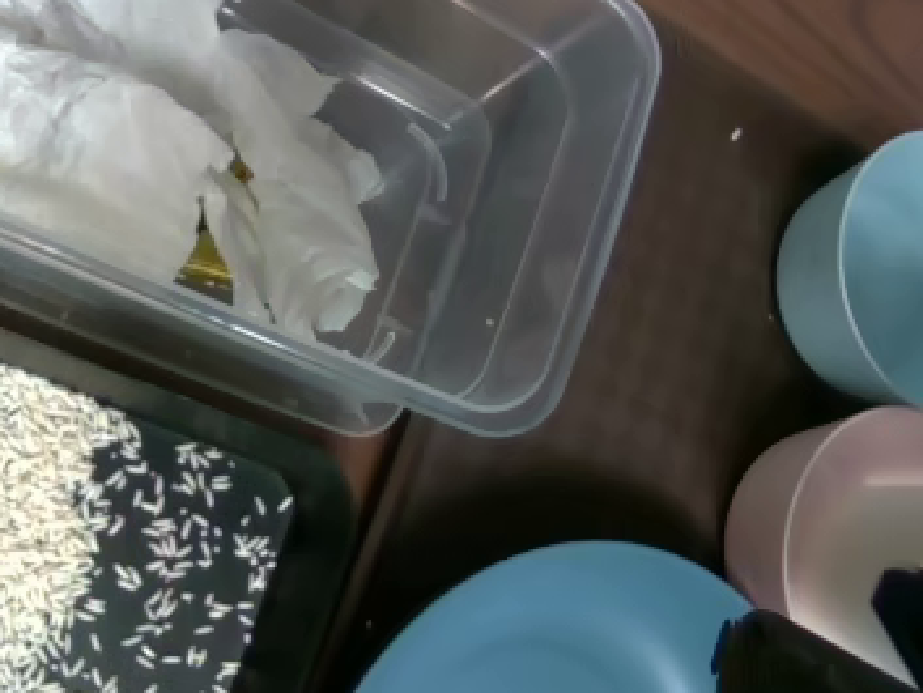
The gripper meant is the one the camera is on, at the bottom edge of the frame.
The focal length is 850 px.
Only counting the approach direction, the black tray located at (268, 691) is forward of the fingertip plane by fourteen centimetres.
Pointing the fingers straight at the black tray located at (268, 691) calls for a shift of three centimetres to the left and sixteen centimetres down.
